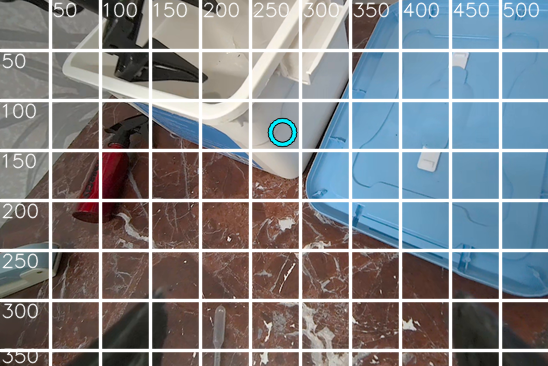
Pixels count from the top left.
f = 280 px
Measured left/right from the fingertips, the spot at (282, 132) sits 1.9 centimetres to the left.
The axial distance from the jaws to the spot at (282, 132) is 19.8 centimetres.
